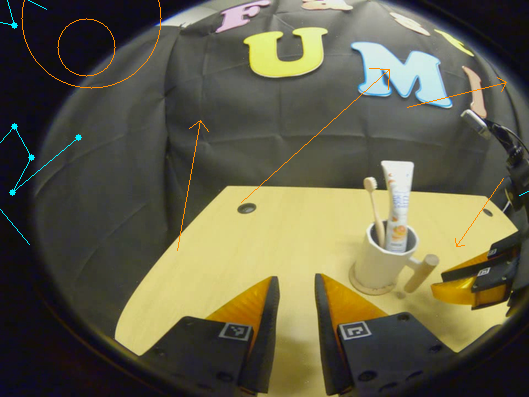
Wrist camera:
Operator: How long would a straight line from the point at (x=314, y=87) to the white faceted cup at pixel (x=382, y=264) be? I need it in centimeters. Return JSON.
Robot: {"answer_cm": 63.8}
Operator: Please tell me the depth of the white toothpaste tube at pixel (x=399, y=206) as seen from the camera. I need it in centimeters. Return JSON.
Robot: {"answer_cm": 17.7}
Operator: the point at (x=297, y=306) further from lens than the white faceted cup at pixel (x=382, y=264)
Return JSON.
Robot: {"answer": true}
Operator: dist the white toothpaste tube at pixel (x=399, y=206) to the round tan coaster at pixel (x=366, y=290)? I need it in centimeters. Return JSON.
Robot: {"answer_cm": 18.2}
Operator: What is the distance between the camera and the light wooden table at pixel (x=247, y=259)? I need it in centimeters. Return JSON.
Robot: {"answer_cm": 40.4}
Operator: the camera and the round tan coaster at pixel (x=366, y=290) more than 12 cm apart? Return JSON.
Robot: {"answer": true}
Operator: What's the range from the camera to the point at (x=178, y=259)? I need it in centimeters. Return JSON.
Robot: {"answer_cm": 41.2}
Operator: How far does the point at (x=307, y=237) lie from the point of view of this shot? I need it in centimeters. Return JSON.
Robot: {"answer_cm": 43.4}
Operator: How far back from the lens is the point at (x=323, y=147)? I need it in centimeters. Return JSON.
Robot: {"answer_cm": 60.7}
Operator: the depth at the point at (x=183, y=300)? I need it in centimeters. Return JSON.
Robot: {"answer_cm": 29.6}
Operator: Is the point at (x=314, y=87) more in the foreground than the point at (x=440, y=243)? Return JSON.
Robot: {"answer": false}
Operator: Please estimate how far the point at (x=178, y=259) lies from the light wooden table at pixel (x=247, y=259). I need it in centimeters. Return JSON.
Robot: {"answer_cm": 19.5}
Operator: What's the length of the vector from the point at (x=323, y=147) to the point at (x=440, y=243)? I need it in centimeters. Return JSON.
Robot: {"answer_cm": 53.9}
